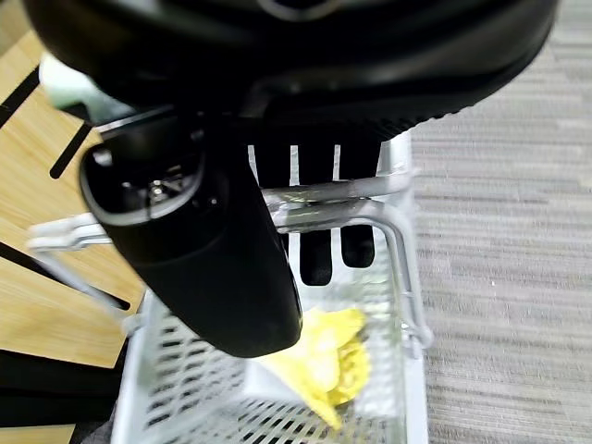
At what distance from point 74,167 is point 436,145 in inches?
34.44

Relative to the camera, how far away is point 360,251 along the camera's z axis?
0.128 m

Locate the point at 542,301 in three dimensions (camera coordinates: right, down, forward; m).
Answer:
(0.504, 0.143, 0.564)

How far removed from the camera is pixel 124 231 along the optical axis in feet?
0.177

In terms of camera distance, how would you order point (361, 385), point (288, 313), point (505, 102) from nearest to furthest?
point (288, 313) → point (361, 385) → point (505, 102)

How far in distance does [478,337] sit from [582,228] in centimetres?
37.7

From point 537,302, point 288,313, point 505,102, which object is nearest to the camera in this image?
point 288,313

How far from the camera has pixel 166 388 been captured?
0.281 meters

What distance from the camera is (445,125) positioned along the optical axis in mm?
868

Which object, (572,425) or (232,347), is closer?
(232,347)

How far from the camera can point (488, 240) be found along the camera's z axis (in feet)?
2.127

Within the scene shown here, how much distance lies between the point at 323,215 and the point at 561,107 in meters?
1.146

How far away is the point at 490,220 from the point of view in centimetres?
67.5

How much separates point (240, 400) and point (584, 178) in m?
0.943

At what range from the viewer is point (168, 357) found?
0.287 meters

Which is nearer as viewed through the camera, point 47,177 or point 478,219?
point 47,177

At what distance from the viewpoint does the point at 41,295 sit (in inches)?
15.86

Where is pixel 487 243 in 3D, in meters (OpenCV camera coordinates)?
(0.446, 0.030, 0.645)

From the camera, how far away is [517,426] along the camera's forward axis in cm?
46.9

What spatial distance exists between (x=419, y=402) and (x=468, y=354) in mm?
431

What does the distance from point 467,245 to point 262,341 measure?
0.698m

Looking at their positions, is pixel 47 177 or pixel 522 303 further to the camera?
pixel 522 303

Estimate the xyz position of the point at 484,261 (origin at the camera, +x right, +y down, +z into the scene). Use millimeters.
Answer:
(424, 69, 624)
